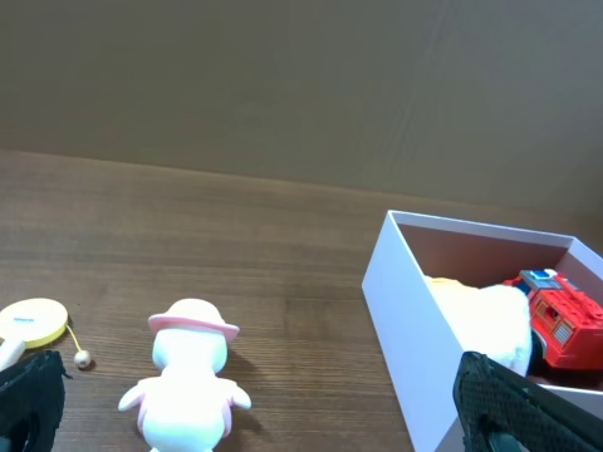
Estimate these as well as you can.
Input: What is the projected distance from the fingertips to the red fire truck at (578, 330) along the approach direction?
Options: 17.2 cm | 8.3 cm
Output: 17.2 cm
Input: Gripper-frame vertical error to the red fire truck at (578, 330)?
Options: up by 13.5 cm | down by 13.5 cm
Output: down by 13.5 cm
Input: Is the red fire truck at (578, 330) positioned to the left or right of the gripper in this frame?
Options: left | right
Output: right
